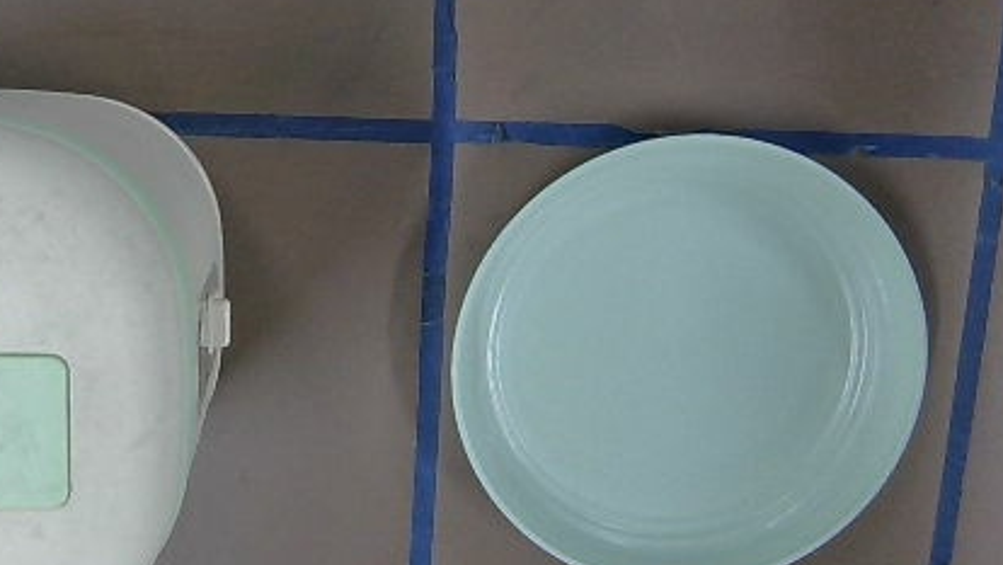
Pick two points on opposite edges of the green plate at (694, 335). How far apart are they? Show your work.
Physical size: about 20.3 cm
Opposite edges: (454, 362), (924, 362)
Size in pixels = 924 - 454 = 470 px
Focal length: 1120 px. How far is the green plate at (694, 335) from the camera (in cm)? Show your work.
Distance = focal length * physical size / size in pixels = 1120 * 20.3 / 470 = 48.4 cm
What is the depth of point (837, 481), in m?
0.496
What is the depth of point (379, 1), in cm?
47.2
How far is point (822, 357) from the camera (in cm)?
49.1
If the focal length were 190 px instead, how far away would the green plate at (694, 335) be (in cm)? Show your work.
Distance = focal length * physical size / size in pixels = 190 * 20.3 / 470 = 8.2 cm
